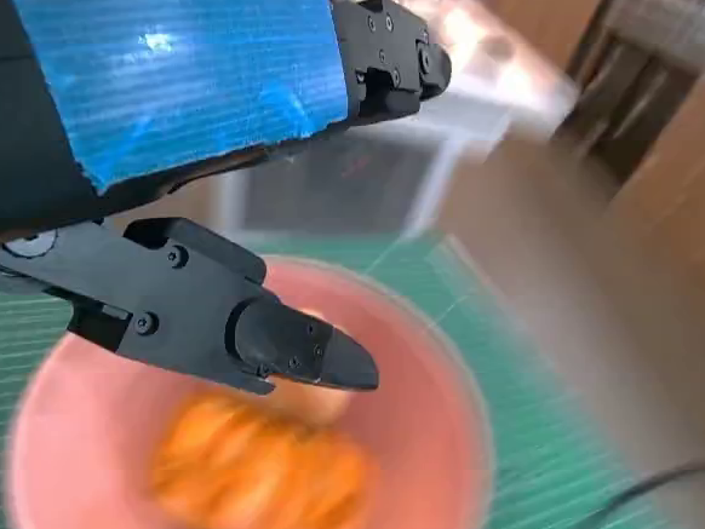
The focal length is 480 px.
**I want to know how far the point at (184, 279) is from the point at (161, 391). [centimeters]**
18.4cm

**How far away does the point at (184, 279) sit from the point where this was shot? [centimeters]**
8.9cm

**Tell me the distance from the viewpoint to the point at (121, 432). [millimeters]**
219mm

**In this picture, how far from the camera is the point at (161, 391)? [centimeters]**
24.8cm

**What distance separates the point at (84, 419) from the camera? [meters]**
0.201m

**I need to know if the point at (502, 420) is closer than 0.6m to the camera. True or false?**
true

